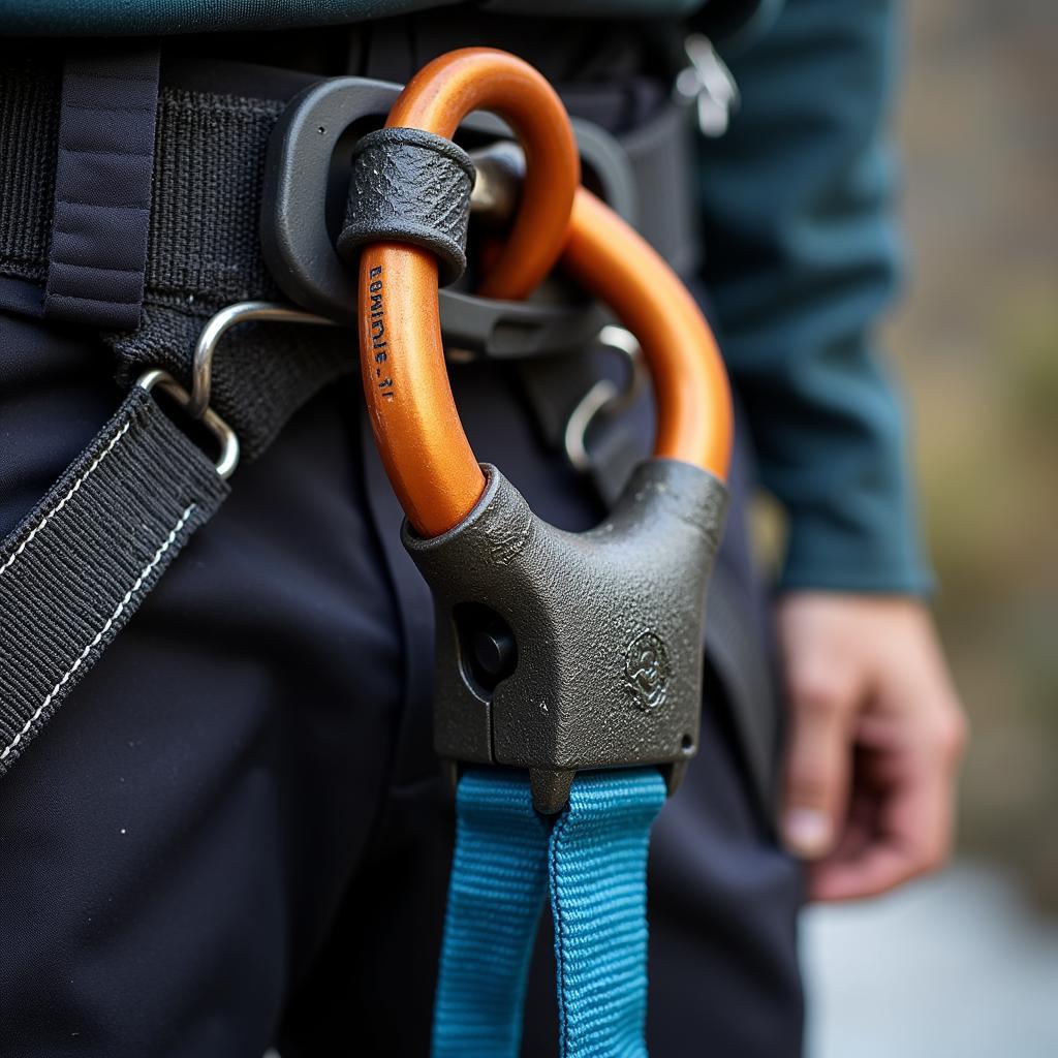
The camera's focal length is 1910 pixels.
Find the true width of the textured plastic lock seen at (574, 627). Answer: 70 millimetres
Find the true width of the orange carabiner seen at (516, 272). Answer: 67 millimetres
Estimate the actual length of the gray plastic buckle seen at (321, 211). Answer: 76 millimetres
